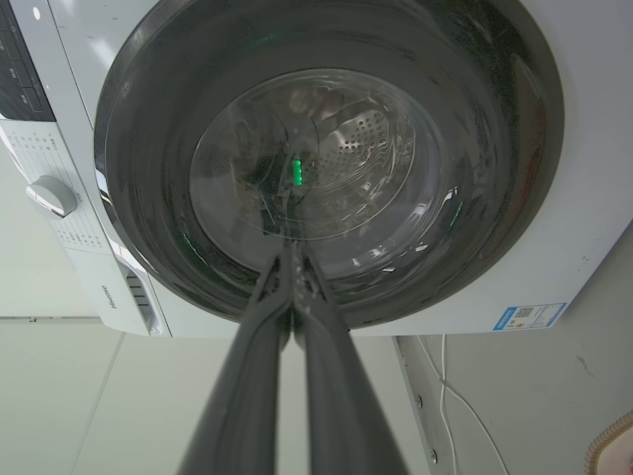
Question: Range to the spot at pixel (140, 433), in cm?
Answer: 107.9 cm

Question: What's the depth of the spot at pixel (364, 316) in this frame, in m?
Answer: 0.503 m

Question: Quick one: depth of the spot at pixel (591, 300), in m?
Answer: 0.584 m

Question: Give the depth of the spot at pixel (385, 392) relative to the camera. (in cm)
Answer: 130.0 cm

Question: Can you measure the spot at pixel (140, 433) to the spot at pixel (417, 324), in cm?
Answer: 108.7 cm

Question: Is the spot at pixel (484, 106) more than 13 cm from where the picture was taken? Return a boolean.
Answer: true

